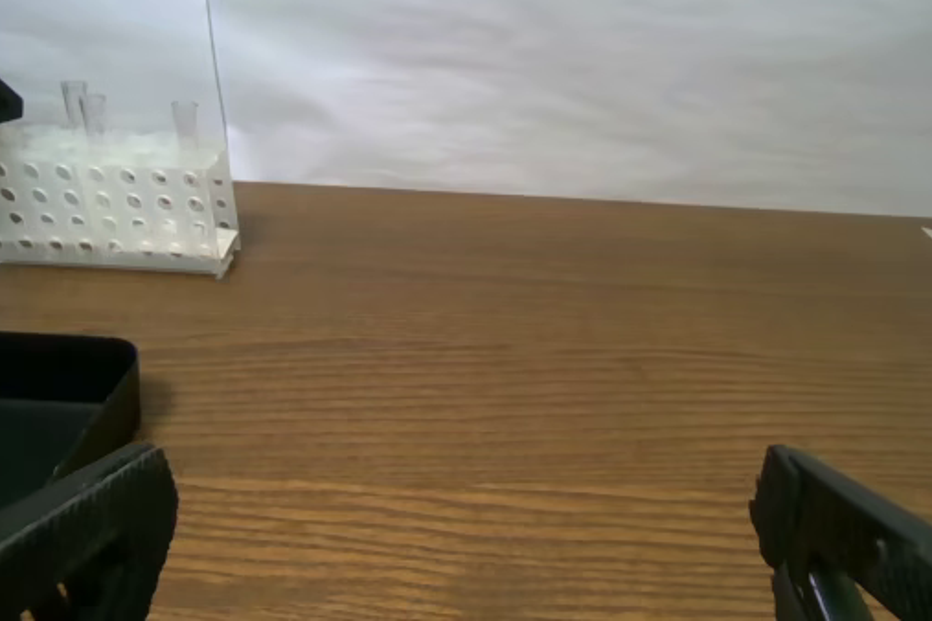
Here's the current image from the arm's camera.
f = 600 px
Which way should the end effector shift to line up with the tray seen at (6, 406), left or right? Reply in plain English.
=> I'd say left.
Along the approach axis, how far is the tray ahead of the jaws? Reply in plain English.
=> 0.156 m in the pointing direction.
